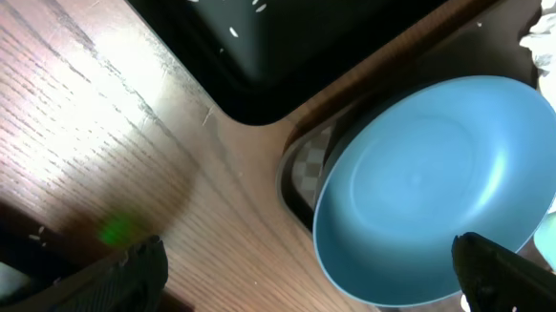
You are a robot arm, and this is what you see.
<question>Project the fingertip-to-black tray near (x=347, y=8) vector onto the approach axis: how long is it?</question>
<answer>0.147 meters along the approach axis.</answer>
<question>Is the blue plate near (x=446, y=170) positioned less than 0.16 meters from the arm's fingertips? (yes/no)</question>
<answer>No.</answer>
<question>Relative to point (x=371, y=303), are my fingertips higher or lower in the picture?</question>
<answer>In the picture, the fingertips appear higher than point (x=371, y=303).</answer>
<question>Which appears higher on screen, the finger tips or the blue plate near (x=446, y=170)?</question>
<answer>In the photo, the blue plate near (x=446, y=170) appears higher than the finger tips.</answer>
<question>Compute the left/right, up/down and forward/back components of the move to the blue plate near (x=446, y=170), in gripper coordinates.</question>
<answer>Shift 0.121 meters right, 0.070 meters down and 0.162 meters forward.</answer>
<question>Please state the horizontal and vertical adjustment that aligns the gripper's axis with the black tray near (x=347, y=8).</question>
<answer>Go 0.025 meters right and 0.062 meters up.</answer>
